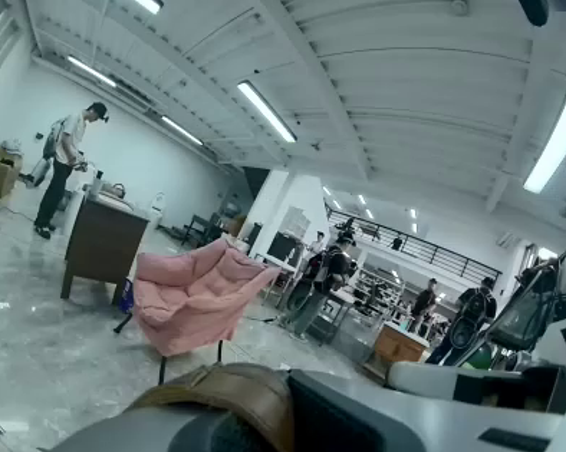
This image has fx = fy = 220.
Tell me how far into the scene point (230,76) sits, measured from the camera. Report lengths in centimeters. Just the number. 284.9
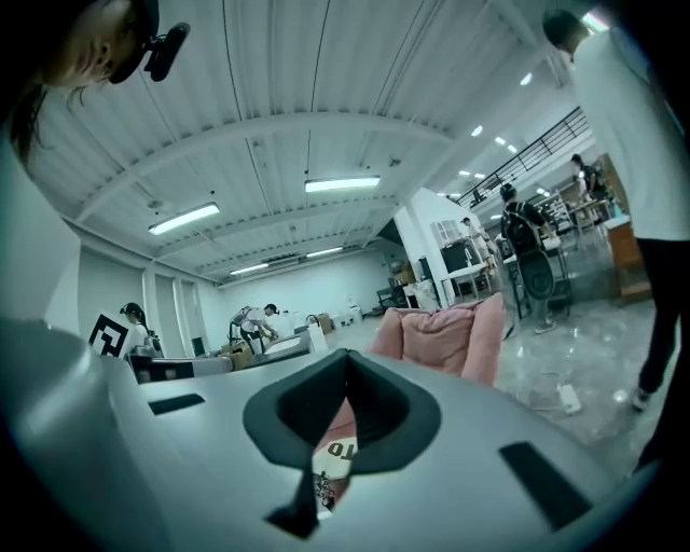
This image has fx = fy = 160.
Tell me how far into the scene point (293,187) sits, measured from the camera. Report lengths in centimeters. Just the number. 234.1
